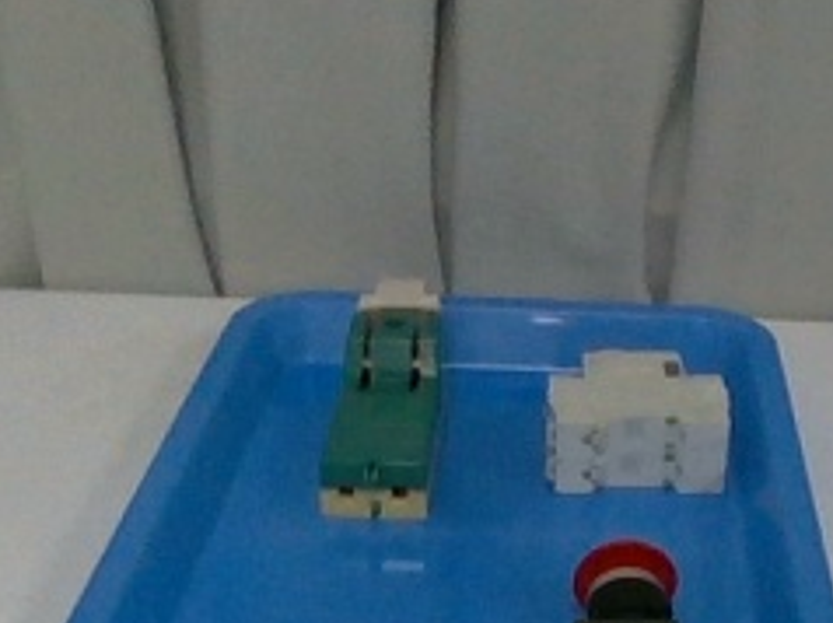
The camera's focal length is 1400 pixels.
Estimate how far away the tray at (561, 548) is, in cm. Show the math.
Actual span ≈ 26.1 cm
Edges: (122, 526), (824, 562)
Span in the image = √((824 − 122)² + (562 − 526)²) = 703 px
Depth = focal length × actual span / span in the image = 1400 × 26.1 / 703 = 52.0 cm
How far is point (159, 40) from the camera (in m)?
0.67
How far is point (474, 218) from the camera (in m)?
0.71
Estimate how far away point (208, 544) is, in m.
0.56
